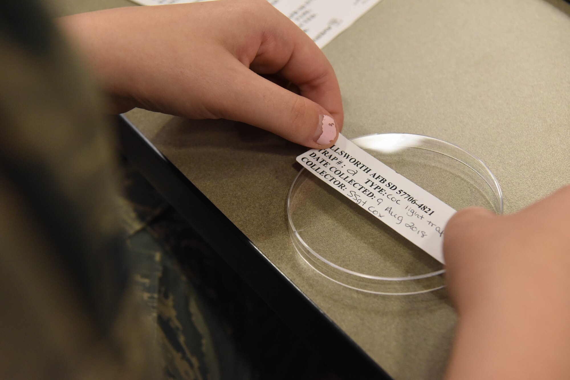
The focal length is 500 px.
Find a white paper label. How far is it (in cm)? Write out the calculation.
Pixel: (382, 193)
Edge pixels: (311, 149), (443, 234)
Size in the image = √((443 - 311)² + (234 - 149)²) = 157 px
True size ≈ 7.1 cm
Depth = focal length · true size / size in the image = 500 · 7.1 / 157 = 22.6 cm
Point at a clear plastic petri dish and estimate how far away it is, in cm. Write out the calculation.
Pixel: (372, 239)
Edge pixels: (302, 258), (484, 164)
Size in the image = √((484 - 302)² + (258 - 164)²) = 205 px
True size ≈ 9.2 cm
Depth = focal length · true size / size in the image = 500 · 9.2 / 205 = 22.4 cm
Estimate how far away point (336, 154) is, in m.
0.243
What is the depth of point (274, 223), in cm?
23.0
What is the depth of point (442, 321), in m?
0.196
